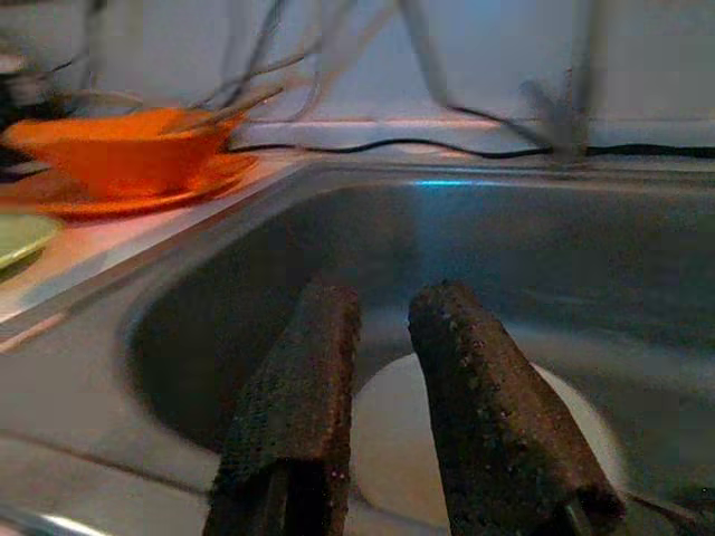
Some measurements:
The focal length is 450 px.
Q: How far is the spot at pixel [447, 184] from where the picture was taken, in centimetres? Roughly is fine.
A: 43 cm
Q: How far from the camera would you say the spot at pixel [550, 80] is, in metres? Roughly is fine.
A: 0.44 m
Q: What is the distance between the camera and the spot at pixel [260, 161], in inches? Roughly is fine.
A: 19 in
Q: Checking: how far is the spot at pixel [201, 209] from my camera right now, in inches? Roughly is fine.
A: 14 in
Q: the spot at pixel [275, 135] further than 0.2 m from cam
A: Yes
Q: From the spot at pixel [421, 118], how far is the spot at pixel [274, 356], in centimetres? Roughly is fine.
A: 47 cm
